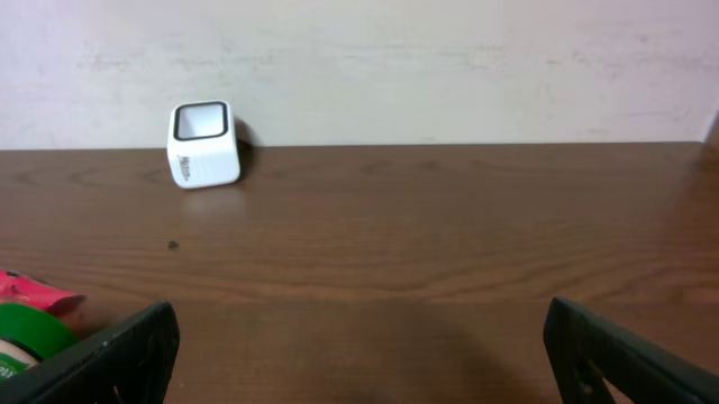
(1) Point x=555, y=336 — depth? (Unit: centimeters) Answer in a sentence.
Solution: Looking through the camera, point x=555, y=336 is about 9.0 centimeters away.
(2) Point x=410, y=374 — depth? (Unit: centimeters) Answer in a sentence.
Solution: Looking through the camera, point x=410, y=374 is about 25.9 centimeters away.
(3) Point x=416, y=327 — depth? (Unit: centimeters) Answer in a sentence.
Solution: Looking through the camera, point x=416, y=327 is about 29.4 centimeters away.
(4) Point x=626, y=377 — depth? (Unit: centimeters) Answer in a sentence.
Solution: Looking through the camera, point x=626, y=377 is about 6.7 centimeters away.
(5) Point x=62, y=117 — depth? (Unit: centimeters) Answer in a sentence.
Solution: Looking through the camera, point x=62, y=117 is about 60.7 centimeters away.
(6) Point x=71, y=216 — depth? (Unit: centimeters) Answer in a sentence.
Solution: Looking through the camera, point x=71, y=216 is about 45.1 centimeters away.
